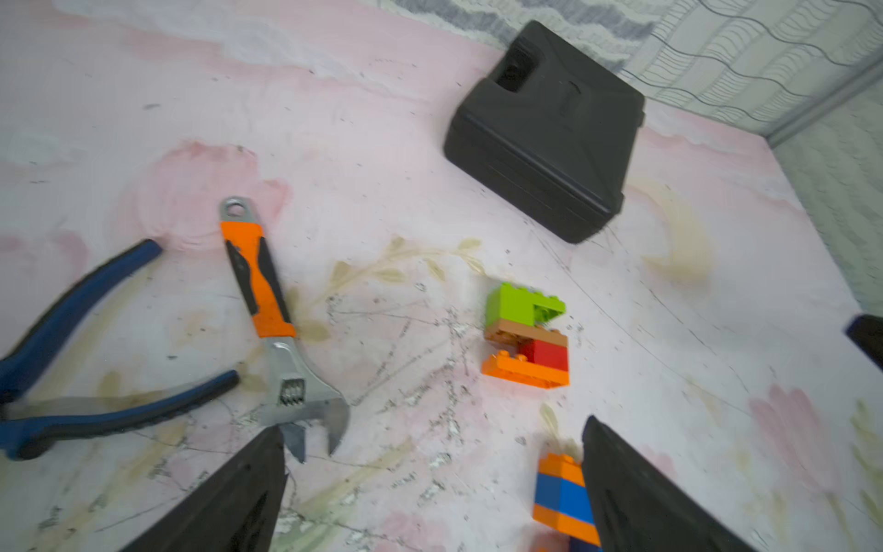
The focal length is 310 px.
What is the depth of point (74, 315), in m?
0.196
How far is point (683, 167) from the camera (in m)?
0.481
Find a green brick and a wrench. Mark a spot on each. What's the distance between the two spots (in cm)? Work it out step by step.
Green brick: at (519, 305), depth: about 26.3 cm
Wrench: at (301, 399), depth: about 21.0 cm
Difference in the image plane: about 17.1 cm
Depth difference = 26.3 - 21.0 = 5.3 cm
Distance = sqrt(difference in the image plane^2 + depth difference^2) = sqrt(17.1^2 + 5.3^2) = 17.9 cm
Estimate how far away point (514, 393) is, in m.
0.264
